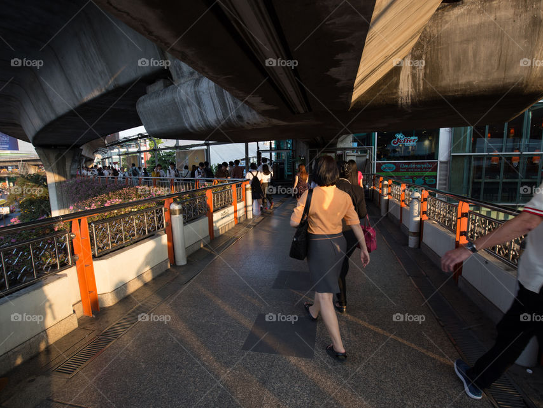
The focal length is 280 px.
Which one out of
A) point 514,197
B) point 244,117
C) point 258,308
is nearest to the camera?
point 258,308

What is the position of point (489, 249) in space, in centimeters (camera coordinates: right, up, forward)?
(290, -60, 370)

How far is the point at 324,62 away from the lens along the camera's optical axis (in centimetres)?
321

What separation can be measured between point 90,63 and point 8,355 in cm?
914

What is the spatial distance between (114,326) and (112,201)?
566cm

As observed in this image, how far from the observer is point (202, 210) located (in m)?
7.02

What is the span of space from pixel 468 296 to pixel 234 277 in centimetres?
349

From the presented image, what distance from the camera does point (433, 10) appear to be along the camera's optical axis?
137 inches

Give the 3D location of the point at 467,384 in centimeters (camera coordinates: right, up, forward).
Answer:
(161, -149, 229)

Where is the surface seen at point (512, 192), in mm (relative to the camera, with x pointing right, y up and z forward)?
(14683, 721, 17013)

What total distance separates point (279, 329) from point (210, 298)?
4.14 feet

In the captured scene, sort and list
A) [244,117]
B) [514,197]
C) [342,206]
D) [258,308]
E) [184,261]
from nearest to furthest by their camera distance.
[342,206] < [258,308] < [184,261] < [244,117] < [514,197]

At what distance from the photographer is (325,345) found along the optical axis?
9.60 ft

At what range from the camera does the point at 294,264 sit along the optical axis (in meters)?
5.32

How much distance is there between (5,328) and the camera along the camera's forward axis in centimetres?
258

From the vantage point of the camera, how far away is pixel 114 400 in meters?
2.31

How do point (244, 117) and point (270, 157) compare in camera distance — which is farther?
point (270, 157)

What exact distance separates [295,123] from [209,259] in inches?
163

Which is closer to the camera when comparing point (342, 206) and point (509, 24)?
point (342, 206)

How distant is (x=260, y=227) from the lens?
27.2 feet

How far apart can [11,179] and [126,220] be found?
84.7 meters

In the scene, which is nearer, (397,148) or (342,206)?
(342,206)

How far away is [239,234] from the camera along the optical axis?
7630 millimetres
